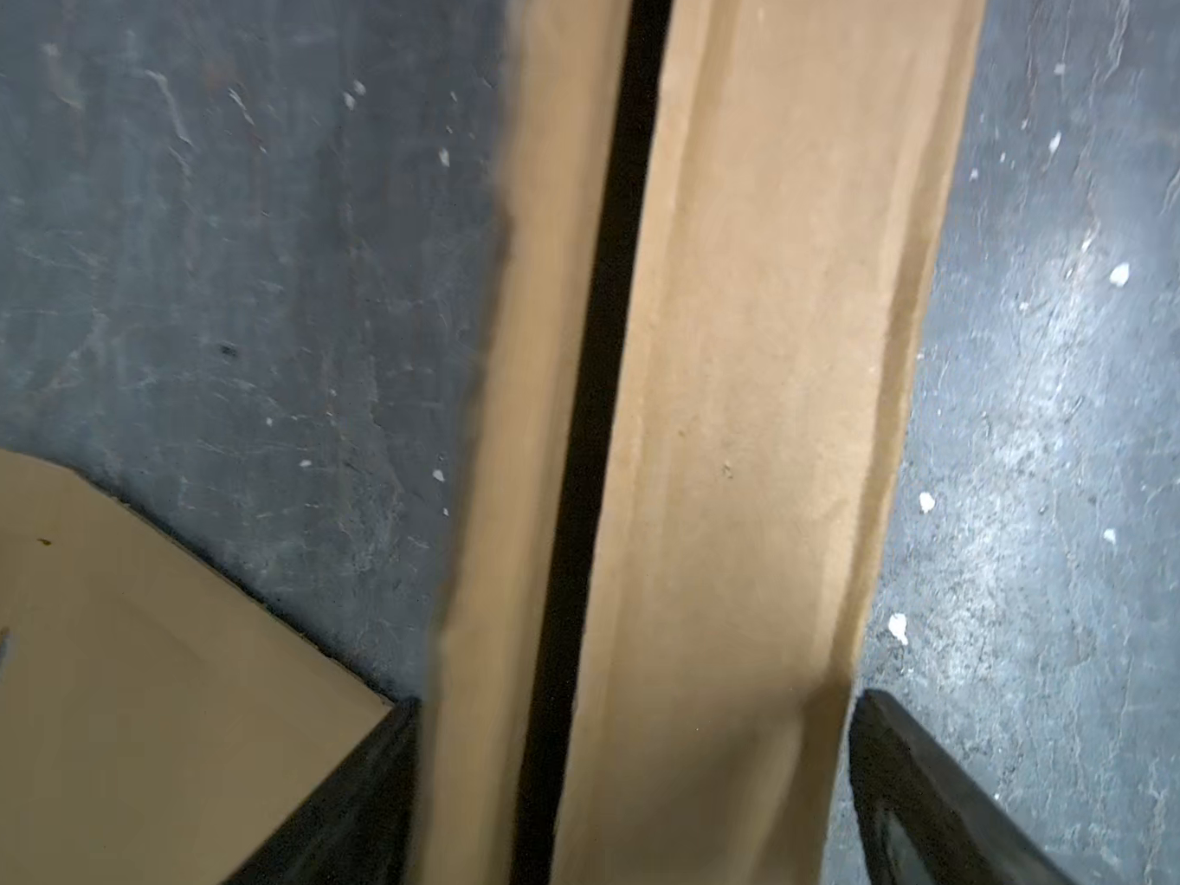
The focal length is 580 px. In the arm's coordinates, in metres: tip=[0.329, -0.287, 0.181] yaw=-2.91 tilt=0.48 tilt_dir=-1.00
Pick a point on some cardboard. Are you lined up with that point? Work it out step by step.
Cardboard: at (167, 717)
Spot straight below the gripper: (699, 520)
Gap right in the image ≈ -0.273 m
Gap up in the image ≈ -0.103 m
Image right, in the arm's axes = (cos(yaw), sin(yaw)) = (cos(-2.91), sin(-2.91)) = (-0.973, -0.230)
Image up, in the arm's axes = (-sin(yaw), cos(yaw)) = (0.230, -0.973)
Move = gap right × image right + gap up × image up = -0.273 × (-0.973, -0.230) + (-0.103) × (0.230, -0.973) = (0.242, 0.163) m
Goal = tip + move = (0.329, -0.287) + (0.242, 0.163) = (0.571, -0.124) m
Length of the move = √(0.242² + 0.163²) = 0.292 m
Lined up (within 0.02 m)? 0.292 ≥ 0.02, so no
